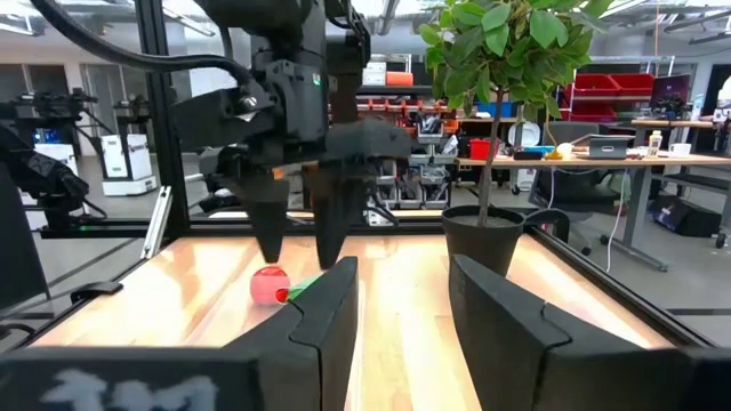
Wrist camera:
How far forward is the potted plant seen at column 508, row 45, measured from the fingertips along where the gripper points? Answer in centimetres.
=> About 33 centimetres, forward only.
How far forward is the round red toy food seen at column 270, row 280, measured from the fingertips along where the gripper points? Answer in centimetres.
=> About 32 centimetres, forward only.
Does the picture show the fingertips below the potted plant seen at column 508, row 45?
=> Yes.
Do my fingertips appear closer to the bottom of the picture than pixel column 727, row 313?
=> No.
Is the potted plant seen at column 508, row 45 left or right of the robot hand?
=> Right!
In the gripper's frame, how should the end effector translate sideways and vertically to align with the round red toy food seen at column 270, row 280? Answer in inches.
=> Shift 5 inches to the left and 8 inches down.
